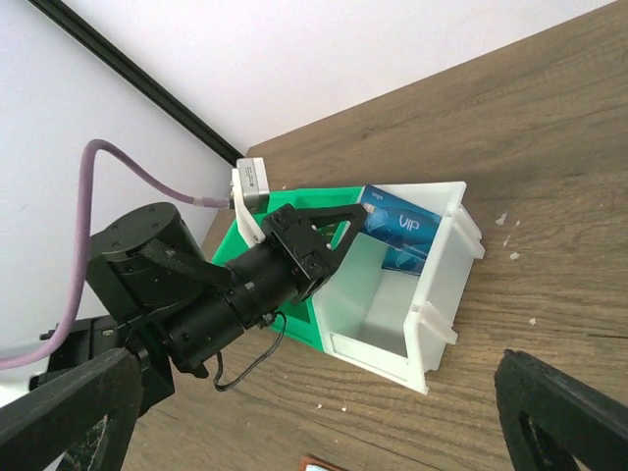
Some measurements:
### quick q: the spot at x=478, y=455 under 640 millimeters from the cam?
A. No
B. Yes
B

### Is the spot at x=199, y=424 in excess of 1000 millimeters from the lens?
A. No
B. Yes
A

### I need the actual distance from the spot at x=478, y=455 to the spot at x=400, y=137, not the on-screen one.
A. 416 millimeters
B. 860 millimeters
A

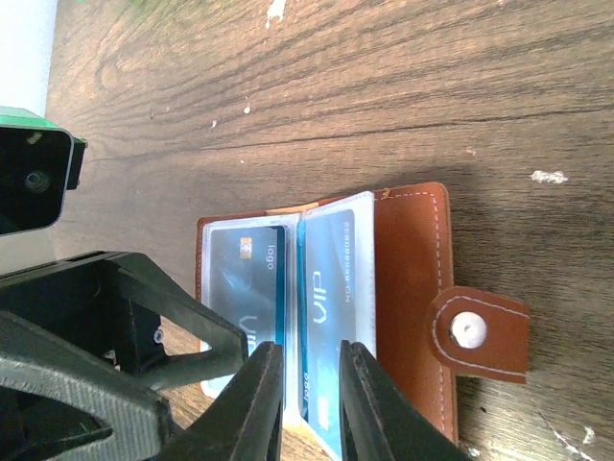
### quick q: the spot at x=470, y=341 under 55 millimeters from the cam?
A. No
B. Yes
A

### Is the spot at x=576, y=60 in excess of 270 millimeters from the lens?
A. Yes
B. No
B

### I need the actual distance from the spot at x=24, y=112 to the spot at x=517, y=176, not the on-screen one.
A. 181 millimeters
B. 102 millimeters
A

